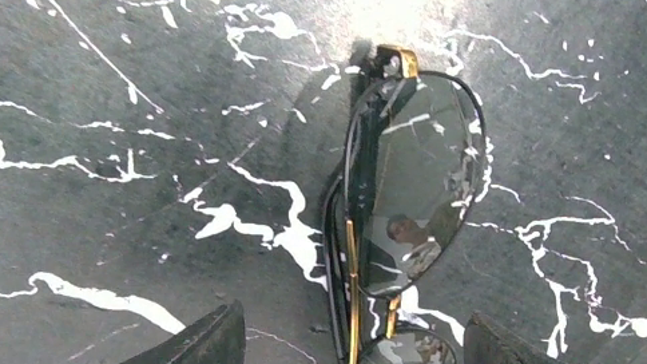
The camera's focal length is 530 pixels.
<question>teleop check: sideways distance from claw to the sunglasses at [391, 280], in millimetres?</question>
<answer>right by 12</answer>
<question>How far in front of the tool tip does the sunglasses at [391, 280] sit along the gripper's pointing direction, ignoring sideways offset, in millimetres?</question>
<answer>8</answer>
